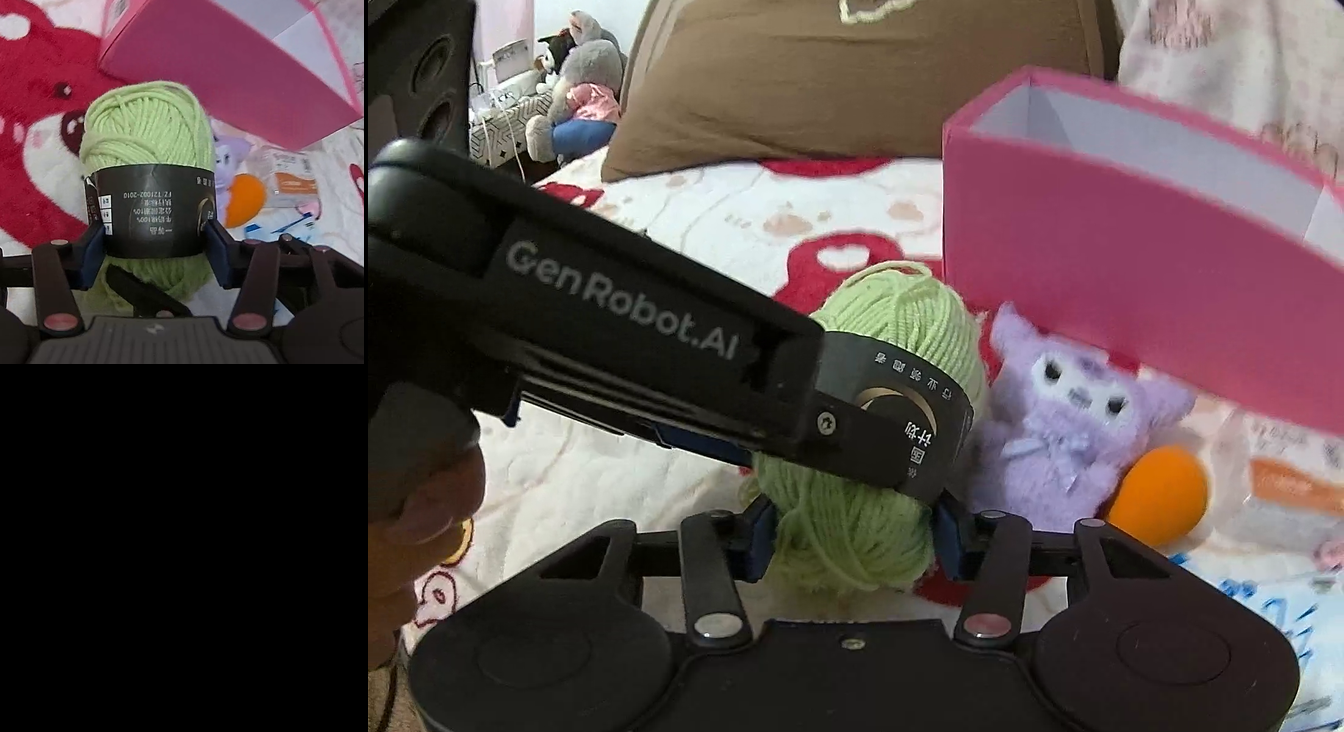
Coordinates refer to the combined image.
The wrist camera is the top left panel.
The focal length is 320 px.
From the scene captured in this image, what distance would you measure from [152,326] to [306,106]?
332 millimetres

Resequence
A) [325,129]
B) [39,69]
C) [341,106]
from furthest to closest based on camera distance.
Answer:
[325,129] → [341,106] → [39,69]

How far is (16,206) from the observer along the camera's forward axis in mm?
185

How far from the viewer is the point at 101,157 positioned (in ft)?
0.50

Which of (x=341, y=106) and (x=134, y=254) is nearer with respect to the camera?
(x=134, y=254)

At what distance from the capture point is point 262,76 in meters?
0.29

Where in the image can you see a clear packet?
(292, 177)

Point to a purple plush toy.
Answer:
(230, 159)

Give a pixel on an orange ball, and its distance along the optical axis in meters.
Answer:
[245, 201], 0.294 meters

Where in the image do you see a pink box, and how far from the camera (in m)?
(219,60), 0.264 m

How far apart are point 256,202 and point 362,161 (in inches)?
18.15

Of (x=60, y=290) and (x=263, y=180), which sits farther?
(x=263, y=180)

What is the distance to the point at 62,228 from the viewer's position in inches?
7.95

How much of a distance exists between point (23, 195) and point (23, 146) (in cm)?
3.6

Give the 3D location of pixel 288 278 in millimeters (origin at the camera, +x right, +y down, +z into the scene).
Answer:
(33, 30, 93)

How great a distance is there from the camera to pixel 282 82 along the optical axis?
0.30 m

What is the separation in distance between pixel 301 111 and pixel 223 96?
0.339 feet

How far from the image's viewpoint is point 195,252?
0.474ft

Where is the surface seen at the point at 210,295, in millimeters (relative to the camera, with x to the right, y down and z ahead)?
(25, 95, 258)

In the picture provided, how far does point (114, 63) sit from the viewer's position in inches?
10.29

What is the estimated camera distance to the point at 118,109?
0.16m
